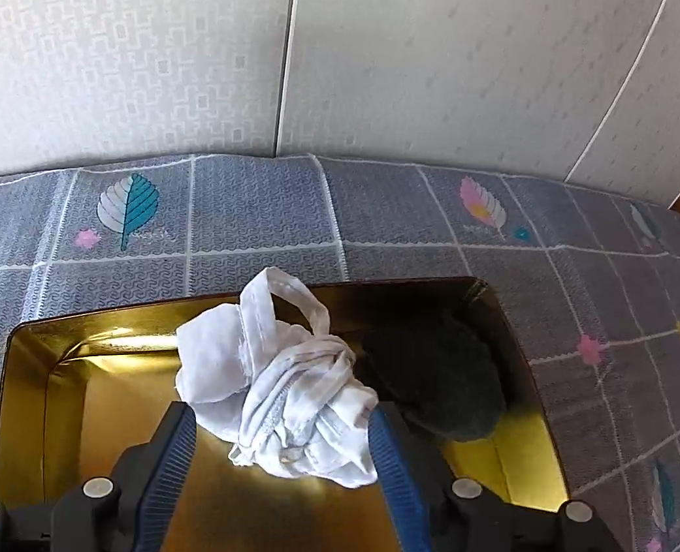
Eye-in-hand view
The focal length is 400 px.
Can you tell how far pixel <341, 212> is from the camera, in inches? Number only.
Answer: 12.5
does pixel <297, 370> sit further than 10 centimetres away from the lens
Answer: Yep
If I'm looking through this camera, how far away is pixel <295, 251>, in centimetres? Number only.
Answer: 28.9
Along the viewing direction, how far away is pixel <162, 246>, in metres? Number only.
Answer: 0.271
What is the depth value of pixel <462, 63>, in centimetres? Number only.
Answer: 29.0
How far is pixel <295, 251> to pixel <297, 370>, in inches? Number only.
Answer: 5.7
